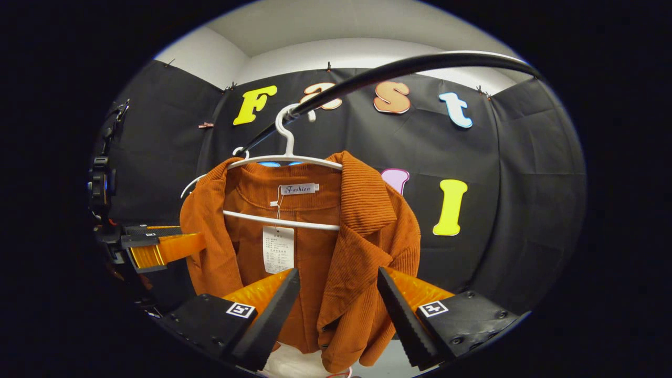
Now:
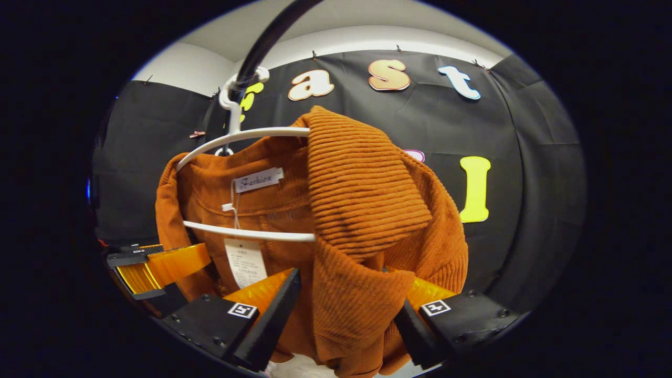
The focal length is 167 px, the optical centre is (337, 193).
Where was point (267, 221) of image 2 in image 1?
[300, 216]
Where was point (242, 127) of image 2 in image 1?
[252, 127]
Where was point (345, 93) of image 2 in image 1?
[351, 110]
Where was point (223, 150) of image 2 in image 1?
[241, 148]
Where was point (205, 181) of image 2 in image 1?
[252, 182]
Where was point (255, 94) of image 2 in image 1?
[268, 97]
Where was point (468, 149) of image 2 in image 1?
[449, 173]
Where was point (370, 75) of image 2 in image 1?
[376, 96]
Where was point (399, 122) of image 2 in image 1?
[393, 143]
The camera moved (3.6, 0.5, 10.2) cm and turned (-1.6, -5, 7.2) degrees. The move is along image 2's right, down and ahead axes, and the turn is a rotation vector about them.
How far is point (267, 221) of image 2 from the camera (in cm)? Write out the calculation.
Same point in image 1: (300, 216)
Lens distortion: too large to triangulate
Depth ≈ 13.7 cm
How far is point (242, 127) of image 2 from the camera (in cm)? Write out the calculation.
Same point in image 1: (252, 127)
Lens distortion: too large to triangulate
Depth ≈ 71.7 cm
